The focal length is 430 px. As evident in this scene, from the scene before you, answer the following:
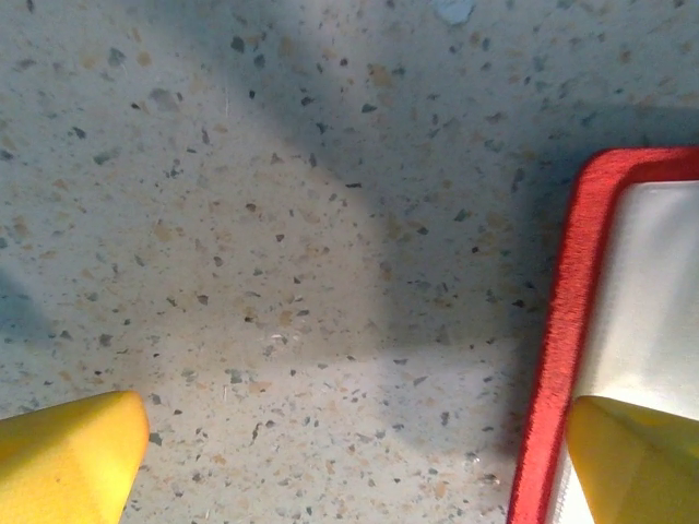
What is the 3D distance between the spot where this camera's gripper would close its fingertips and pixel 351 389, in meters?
0.011

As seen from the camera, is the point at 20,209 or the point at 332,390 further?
the point at 332,390

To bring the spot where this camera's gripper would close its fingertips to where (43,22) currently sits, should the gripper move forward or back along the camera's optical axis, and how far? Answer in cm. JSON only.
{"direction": "back", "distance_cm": 2.0}

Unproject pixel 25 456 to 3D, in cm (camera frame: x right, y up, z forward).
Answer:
(-4.9, -3.0, 6.4)

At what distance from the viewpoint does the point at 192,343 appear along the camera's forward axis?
0.096 meters

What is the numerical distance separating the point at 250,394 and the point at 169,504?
4.2 centimetres

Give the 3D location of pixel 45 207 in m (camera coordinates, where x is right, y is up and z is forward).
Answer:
(-0.060, 0.011, 0.083)

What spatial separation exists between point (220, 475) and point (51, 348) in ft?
0.169

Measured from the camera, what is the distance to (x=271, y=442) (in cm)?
10.8

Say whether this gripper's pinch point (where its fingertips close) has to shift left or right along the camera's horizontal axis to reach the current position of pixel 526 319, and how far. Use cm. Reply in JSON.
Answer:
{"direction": "right", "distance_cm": 4.1}

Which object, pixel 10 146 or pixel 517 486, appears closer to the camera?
pixel 10 146

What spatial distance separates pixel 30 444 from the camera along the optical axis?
0.221 ft

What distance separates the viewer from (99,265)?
8.8cm

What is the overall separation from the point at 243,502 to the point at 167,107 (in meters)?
0.100

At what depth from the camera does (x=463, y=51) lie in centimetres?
8.0

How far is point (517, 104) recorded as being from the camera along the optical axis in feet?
0.276

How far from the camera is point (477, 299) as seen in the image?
9.8cm

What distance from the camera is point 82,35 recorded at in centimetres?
7.4

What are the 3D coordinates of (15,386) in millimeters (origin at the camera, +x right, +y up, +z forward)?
(-76, -29, 96)

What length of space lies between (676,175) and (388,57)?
0.198 feet

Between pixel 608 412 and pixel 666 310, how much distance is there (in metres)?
0.031

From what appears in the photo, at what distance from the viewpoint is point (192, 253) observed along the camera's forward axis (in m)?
0.089

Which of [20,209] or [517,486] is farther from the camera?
[517,486]

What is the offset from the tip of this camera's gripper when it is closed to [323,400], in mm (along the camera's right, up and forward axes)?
(-8, 0, 12)
